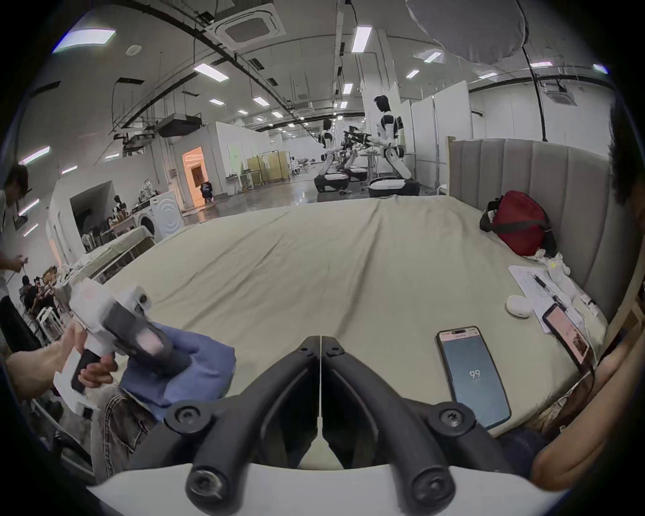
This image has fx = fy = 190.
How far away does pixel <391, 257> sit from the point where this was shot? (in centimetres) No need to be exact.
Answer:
46 centimetres.
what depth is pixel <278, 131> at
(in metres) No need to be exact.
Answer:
6.65 metres.
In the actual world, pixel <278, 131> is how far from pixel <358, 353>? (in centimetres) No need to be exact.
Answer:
858 centimetres.
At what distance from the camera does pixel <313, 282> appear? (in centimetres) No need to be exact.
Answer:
41 centimetres.
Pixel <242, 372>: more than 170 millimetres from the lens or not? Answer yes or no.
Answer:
Yes.
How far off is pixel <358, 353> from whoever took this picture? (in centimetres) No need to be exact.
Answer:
25 centimetres.
